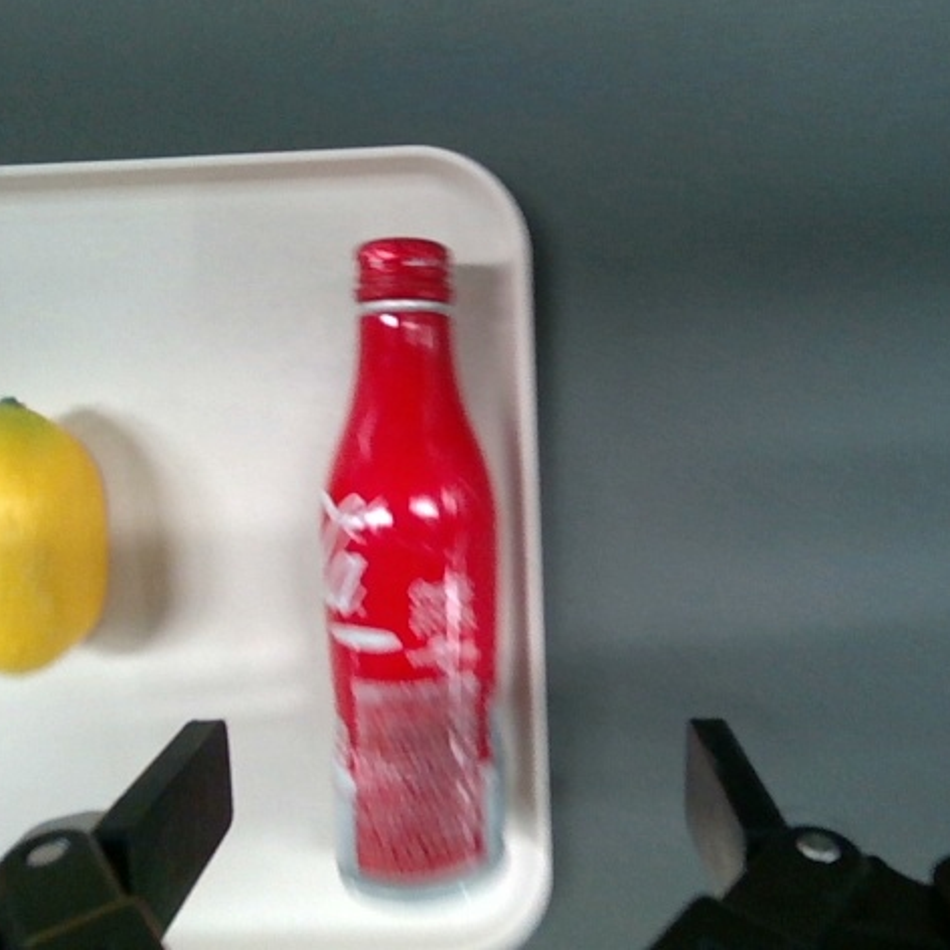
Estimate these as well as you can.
Q: Work out how long the bottle located at (x=405, y=522) is. Give it in centimeters. No need to be exact.
A: About 19 centimeters.
Q: Estimate the distance from the camera to the bottle located at (x=405, y=522). Give it in centimeters. No need to be exact.
A: About 22 centimeters.
Q: Before I pick it up, is the bottle located at (x=405, y=522) wider than 3 centimeters?
A: Yes.
